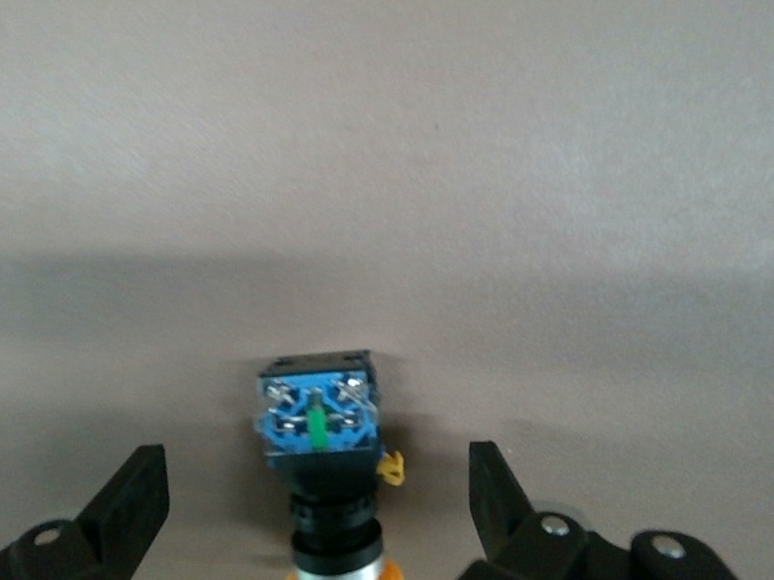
<question>How far is the button @ <321, 441> laterally from where the fingertips are (mm)?</question>
<answer>Right by 2 millimeters</answer>
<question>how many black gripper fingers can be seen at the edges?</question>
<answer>two</answer>
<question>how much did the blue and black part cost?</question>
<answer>can't tell from the photo</answer>
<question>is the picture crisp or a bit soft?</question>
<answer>a bit soft and grainy</answer>
